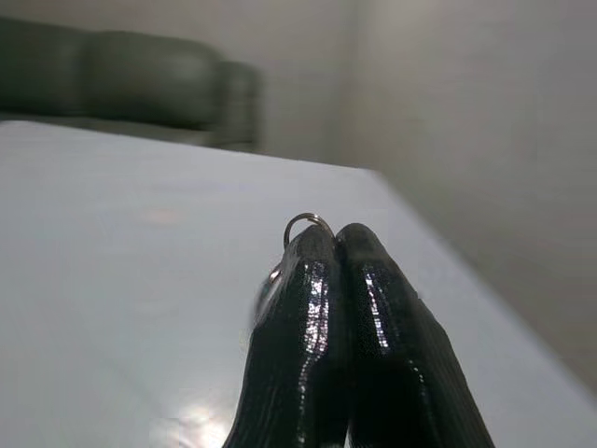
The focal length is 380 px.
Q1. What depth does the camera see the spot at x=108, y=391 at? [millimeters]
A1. The camera is 222 mm from the spot at x=108, y=391.

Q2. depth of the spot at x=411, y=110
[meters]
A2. I'd estimate 0.930 m.

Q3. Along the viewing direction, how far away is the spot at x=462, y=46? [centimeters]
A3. 79.8 cm, roughly.

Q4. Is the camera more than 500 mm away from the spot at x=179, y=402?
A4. No

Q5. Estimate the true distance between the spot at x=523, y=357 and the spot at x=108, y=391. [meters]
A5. Straight line: 0.309 m.

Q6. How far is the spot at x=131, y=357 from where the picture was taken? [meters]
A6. 0.249 m, roughly.

